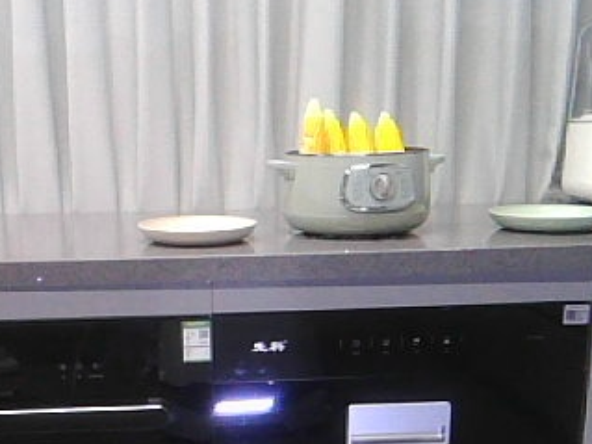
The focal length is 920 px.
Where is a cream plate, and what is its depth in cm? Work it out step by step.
Position in the image: (218, 223)
Opposite edges: (140, 230), (253, 230)
Size in the image = 253 - 140 = 113 px
Actual size: about 17.9 cm
Depth = focal length * actual size / size in the image = 920 * 17.9 / 113 = 145.7 cm
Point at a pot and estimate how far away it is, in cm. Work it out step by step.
Position in the image: (375, 194)
Opposite edges: (284, 196), (429, 189)
Size in the image = sqrt((429 - 284)^2 + (196 - 189)^2) = 145 px
Actual size: about 23.1 cm
Depth = focal length * actual size / size in the image = 920 * 23.1 / 145 = 146.6 cm
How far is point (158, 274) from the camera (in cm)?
136.1
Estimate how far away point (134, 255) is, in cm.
138.8
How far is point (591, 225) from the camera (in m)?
1.480
